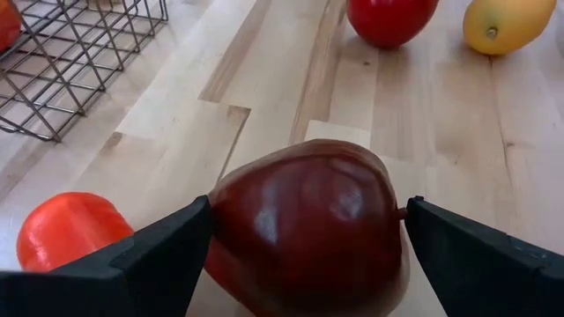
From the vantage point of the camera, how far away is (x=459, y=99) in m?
0.217

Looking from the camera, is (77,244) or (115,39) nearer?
(77,244)

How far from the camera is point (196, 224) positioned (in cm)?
9.0

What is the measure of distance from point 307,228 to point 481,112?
19.1cm

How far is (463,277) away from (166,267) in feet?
0.259

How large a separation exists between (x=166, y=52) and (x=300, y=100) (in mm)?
130

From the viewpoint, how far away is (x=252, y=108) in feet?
0.691

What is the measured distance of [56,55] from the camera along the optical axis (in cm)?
24.3

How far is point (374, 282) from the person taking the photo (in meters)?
0.092

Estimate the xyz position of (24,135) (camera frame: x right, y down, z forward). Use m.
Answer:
(-0.181, -0.018, 0.196)

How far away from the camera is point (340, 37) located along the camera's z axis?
0.855 ft

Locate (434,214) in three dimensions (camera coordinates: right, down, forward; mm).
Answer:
(47, 17, 90)

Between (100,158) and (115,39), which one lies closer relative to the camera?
(100,158)

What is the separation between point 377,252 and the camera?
9.1cm

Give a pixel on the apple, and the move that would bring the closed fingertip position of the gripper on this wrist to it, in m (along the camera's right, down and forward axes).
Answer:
(307, 231), offset (-0.003, 0.003, -0.019)

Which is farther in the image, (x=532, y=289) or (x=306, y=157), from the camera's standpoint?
(x=306, y=157)

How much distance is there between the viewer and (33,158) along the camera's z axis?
0.186 m

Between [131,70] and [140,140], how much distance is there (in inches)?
3.09
